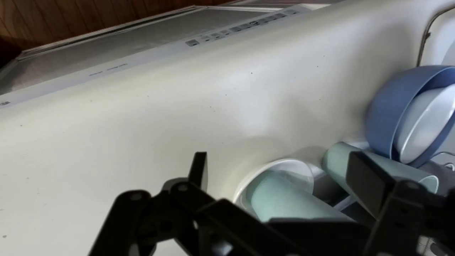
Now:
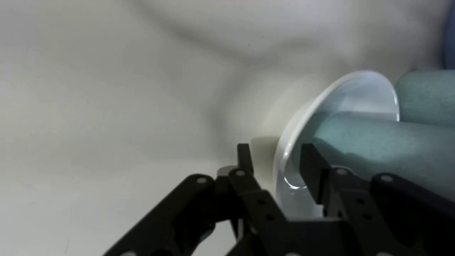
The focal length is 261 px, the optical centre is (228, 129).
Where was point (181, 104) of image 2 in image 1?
[183, 172]
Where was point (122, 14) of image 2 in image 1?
[160, 139]
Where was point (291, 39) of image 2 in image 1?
[246, 136]
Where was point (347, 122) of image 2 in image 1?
[274, 182]
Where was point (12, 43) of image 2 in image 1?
[117, 155]
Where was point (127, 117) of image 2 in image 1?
[157, 179]
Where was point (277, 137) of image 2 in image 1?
[236, 184]
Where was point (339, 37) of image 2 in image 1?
[278, 131]
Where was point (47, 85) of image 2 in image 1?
[127, 169]
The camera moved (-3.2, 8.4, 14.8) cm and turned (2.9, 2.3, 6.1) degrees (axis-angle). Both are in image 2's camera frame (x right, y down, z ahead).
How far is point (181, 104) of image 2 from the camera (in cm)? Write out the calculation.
Match in image 1: (183, 172)
Lens distortion: small
Without the rotation = (183, 172) rotated by (-2.9, -2.3, -6.1) degrees = (177, 191)
Parallax in y = 191 - 104 = 87 px
Pixels from centre = 191 - 129 = 62 px
Depth = (focal length * move down - pixels from centre * move ahead) / parallax = (261 * 8.4 - 62 * 14.8) / 87 = (2192.4 - 917.6) / 87 = 1274.8 / 87 = 14.7 cm
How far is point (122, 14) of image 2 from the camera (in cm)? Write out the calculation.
Match in image 1: (160, 139)
Lens distortion: small
Without the rotation = (160, 139) rotated by (-2.9, -2.3, -6.1) degrees = (151, 160)
Parallax in y = 160 - 14 = 146 px
Pixels from centre = 160 - 129 = 31 px
Depth = (focal length * move down - pixels from centre * move ahead) / parallax = (261 * 8.4 - 31 * 14.8) / 146 = (2192.4 - 458.8) / 146 = 1733.6 / 146 = 11.9 cm
